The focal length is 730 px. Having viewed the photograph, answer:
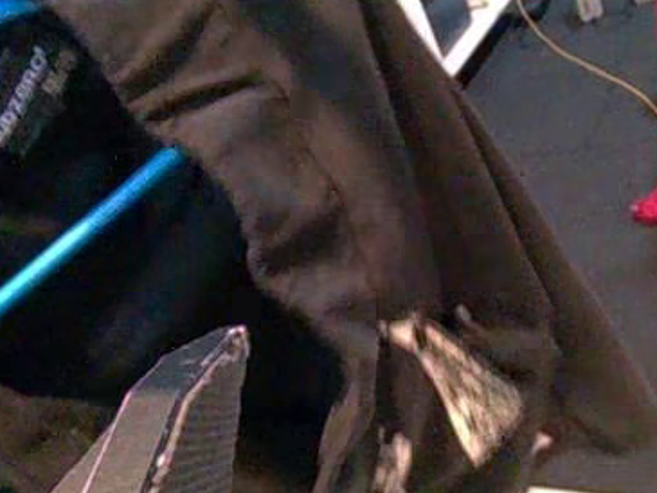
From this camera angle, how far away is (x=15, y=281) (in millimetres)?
261

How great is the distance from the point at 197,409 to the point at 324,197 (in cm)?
14.5

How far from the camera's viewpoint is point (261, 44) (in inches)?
9.21

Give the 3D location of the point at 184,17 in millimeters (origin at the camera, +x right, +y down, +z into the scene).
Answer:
(-41, -66, 218)

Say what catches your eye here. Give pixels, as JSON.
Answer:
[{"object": "garment", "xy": [317, 283]}, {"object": "hanger", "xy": [31, 270]}]

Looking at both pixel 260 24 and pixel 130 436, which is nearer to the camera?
pixel 130 436

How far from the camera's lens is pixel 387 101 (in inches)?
10.55

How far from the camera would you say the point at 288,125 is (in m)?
0.23

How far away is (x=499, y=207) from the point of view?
1.004 ft

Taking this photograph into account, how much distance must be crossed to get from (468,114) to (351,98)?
0.237 feet

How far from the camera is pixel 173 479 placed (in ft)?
0.27

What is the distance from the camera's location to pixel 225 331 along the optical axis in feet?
0.35

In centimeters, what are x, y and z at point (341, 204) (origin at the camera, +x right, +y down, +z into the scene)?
(0.4, -1.4, 23.8)

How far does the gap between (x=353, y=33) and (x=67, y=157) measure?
0.11 m

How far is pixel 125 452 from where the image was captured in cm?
8.3

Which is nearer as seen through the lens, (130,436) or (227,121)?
(130,436)

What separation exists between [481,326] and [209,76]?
162 mm
